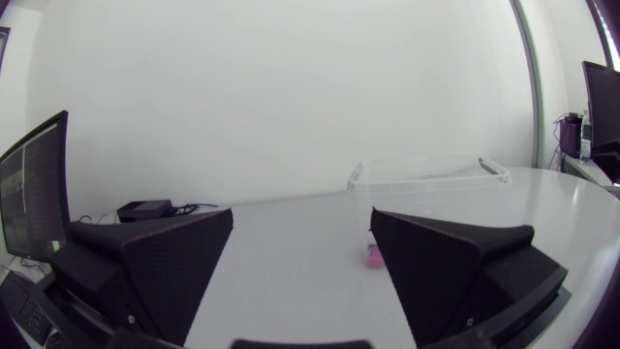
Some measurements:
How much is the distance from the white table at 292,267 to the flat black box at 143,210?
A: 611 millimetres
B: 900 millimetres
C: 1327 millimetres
A: 611 millimetres
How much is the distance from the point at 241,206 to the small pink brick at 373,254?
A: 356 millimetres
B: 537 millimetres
B: 537 millimetres
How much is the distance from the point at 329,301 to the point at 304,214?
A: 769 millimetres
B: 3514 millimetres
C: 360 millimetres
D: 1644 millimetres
C: 360 millimetres
